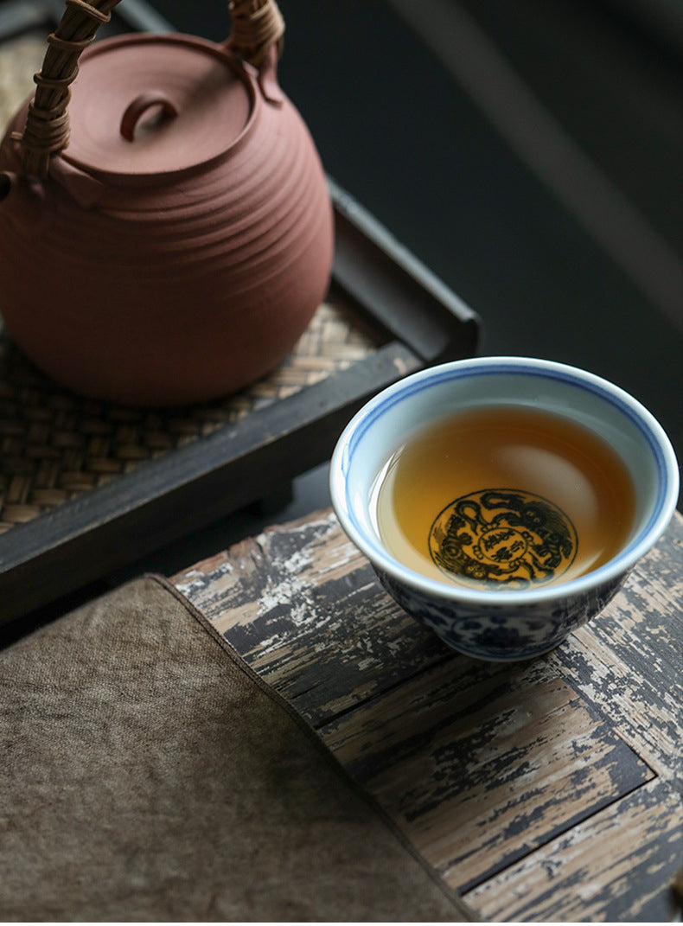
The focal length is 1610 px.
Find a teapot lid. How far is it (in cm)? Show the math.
Location: (156, 105)
Edge pixels: (70, 125), (252, 84)
Span in the image = √((252 − 70)² + (125 − 84)²) = 187 px
Actual span ≈ 6.3 cm
Distance from the camera = focal length × actual span / span in the image = 1610 × 6.3 / 187 = 54.2 cm
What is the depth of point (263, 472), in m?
0.594
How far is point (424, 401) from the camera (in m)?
0.440
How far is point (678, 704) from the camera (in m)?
0.439
